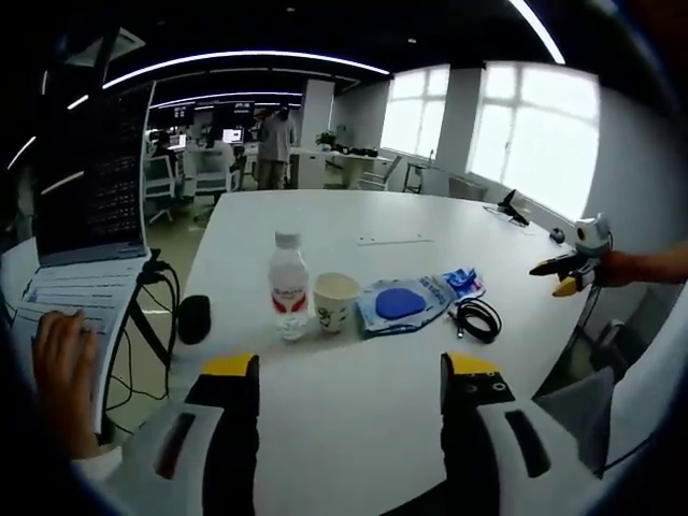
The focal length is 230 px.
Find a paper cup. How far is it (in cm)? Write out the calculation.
Position in the image: (335, 290)
Endpoints: (323, 327), (342, 274)
Apparent span = sqrt((342 - 323)**2 + (327 - 274)**2) = 56 px
Real span ~ 9.2 cm
Distance = focal length * real span / apparent span = 230 * 9.2 / 56 = 37.8 cm
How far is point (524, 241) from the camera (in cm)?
99.2
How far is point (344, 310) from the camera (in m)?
0.33
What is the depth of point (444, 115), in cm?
289.2
